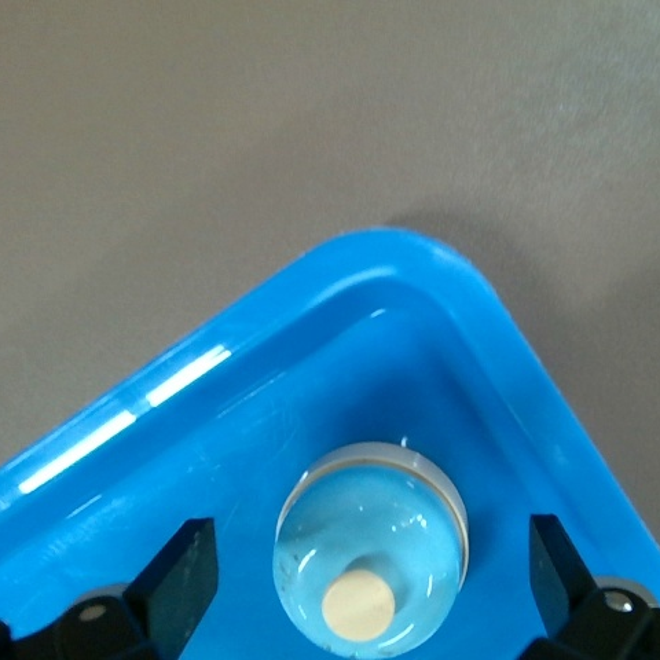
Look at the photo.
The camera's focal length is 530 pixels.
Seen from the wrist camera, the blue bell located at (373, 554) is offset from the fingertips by 1 millimetre to the right.
